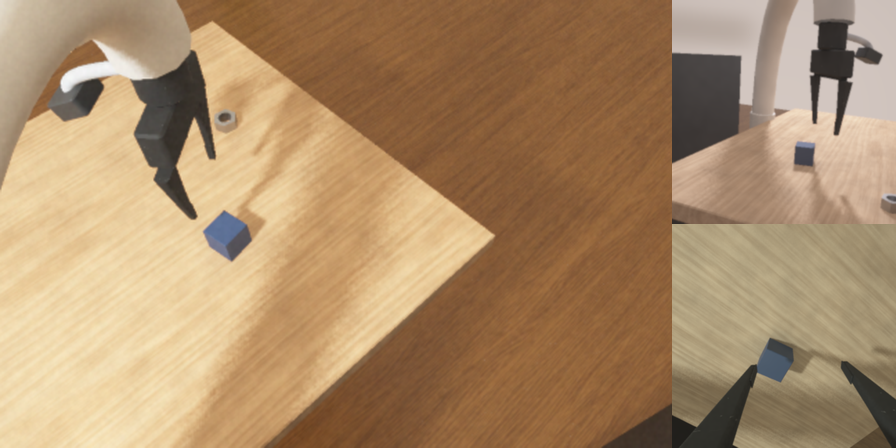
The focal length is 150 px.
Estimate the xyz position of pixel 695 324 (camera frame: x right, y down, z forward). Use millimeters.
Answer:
(-133, -18, 232)

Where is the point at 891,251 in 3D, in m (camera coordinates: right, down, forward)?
(0.137, -0.108, 0.194)

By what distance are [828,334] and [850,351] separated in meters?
0.048

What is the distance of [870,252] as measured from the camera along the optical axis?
195 millimetres

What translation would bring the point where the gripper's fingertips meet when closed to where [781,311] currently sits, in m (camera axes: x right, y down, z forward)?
(-0.020, -0.067, 0.062)

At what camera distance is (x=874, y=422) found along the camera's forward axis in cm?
30.0

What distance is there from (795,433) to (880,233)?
0.361 meters

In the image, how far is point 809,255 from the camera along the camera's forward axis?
0.197m

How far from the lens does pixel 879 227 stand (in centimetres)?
18.5

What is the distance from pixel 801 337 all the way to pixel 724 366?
13.5 centimetres

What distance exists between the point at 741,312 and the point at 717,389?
5.94 inches

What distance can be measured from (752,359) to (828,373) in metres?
0.130

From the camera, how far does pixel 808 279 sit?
207mm

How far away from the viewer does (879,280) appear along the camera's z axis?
0.679 feet

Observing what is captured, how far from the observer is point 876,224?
184mm

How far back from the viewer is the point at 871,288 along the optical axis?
0.211 metres

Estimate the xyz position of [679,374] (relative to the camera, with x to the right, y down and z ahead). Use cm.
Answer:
(-17.9, 6.6, 26.4)

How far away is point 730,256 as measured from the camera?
19.9 centimetres

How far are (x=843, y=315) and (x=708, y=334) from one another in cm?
20.5
